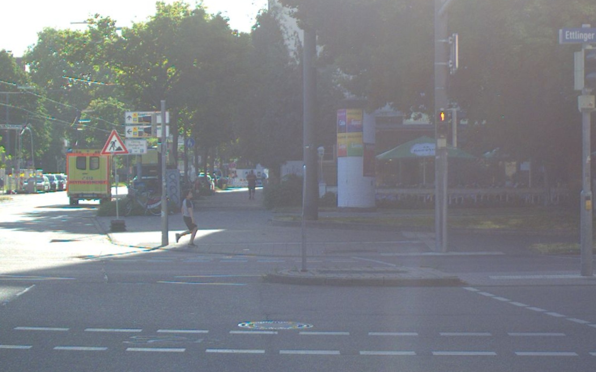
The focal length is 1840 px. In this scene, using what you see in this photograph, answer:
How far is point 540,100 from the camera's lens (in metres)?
48.7

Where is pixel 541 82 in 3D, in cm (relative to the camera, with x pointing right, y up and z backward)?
(632, 266, -4784)

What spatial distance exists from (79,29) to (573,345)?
6385 cm

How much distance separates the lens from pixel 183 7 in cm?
7922

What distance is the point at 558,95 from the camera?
4775 centimetres

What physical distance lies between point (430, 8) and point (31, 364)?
31.8 meters

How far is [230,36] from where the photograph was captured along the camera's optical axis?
77982mm

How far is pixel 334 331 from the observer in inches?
731

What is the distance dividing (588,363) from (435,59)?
98.5ft

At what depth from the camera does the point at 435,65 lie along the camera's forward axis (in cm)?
4522

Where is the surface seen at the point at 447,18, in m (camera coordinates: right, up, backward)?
(3.69, 4.11, -45.41)

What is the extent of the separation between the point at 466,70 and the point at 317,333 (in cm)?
2425

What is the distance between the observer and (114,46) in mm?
78705

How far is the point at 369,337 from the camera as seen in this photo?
1797 cm

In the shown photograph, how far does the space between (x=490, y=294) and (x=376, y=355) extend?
676 centimetres

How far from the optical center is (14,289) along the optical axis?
77.0 ft

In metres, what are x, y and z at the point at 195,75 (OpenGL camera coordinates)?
(-4.28, 4.56, -76.67)
